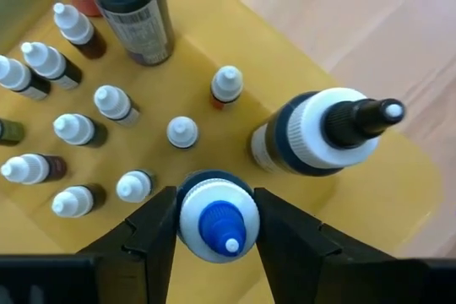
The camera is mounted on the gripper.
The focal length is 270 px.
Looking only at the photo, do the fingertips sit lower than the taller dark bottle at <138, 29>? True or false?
True.

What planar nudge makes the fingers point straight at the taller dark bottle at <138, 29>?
I'd say 39 mm to the left and 68 mm up.

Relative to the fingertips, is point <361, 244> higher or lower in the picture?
In the picture, point <361, 244> appears lower than the fingertips.

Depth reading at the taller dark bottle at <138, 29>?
Somewhere near 139 mm.

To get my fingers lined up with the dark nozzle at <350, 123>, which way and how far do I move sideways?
Just about 36 mm to the right.

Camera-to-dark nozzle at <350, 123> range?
Its depth is about 80 mm.

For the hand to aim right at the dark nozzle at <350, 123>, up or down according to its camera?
Up, in its own frame.

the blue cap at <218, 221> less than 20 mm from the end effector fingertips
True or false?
false

